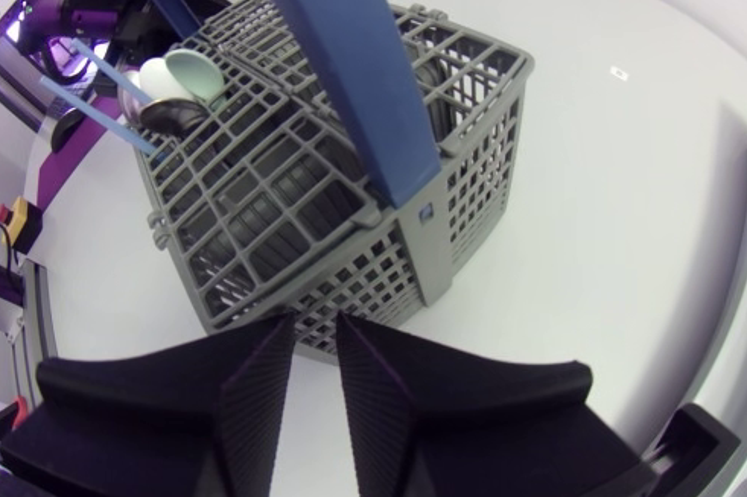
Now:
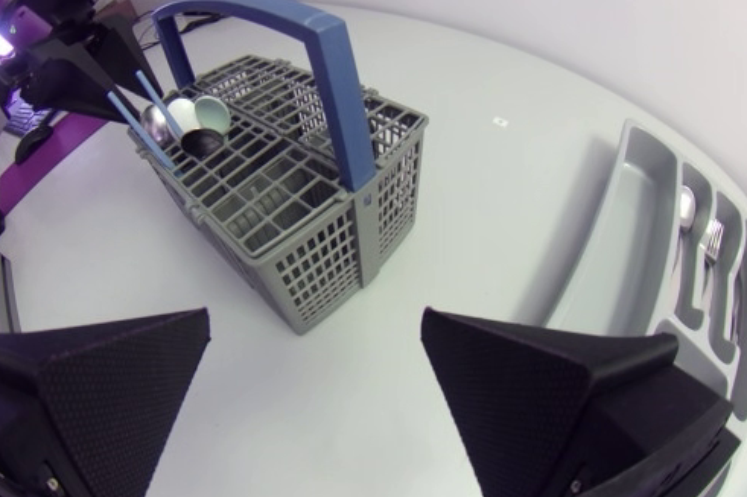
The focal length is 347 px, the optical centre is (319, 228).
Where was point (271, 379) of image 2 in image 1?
[318, 445]
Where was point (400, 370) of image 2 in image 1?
hidden
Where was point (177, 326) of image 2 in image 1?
on the gripper
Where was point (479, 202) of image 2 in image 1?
[606, 196]
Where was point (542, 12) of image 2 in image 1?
out of view
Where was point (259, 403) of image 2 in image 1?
[302, 471]
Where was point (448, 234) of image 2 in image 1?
[566, 247]
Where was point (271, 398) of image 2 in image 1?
[317, 468]
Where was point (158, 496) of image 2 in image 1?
out of view
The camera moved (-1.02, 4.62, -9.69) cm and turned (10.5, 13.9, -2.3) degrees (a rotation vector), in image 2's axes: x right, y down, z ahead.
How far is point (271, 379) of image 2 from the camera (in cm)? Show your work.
Match in image 1: (318, 445)
Lens distortion: too large to triangulate
Estimated depth: about 24.4 cm
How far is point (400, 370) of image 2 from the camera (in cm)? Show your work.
Match in image 1: hidden, so can't triangulate
Estimated depth: about 23.3 cm
